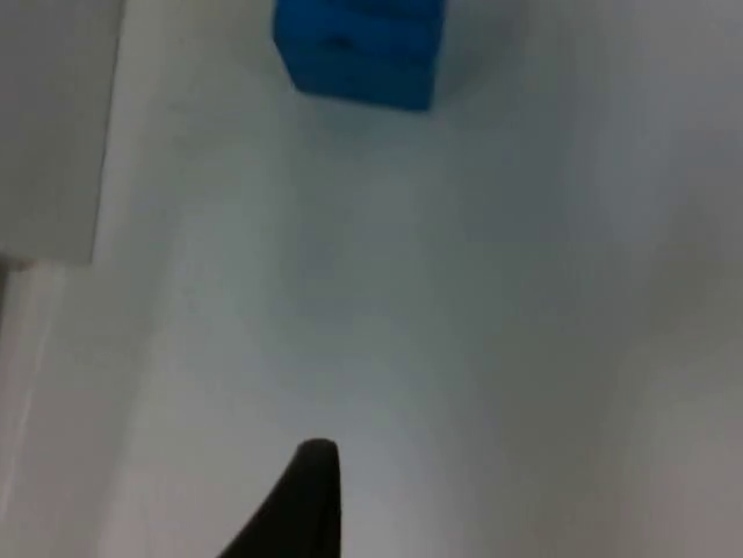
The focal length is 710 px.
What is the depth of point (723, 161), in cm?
26.2
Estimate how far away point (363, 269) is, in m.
0.266
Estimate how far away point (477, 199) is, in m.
0.266
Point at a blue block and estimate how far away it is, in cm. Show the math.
Position in the image: (361, 49)
Endpoints: (281, 55), (437, 55)
Size in pixels = 437 − 281 = 156 px
Real size ≈ 5.2 cm
Depth = focal length × real size / size in pixels = 710 × 5.2 / 156 = 23.7 cm
